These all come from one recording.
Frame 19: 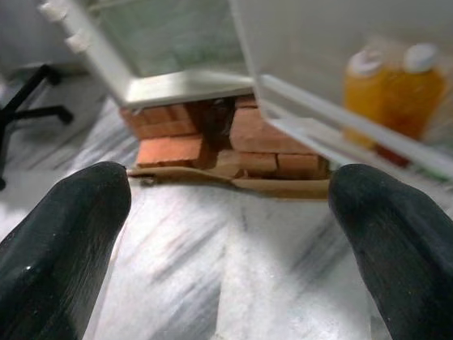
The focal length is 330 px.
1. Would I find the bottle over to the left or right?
right
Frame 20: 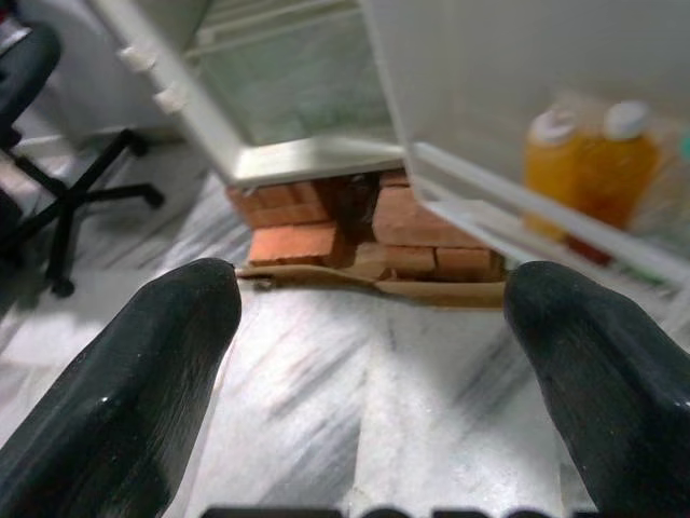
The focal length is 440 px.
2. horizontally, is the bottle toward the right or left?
right
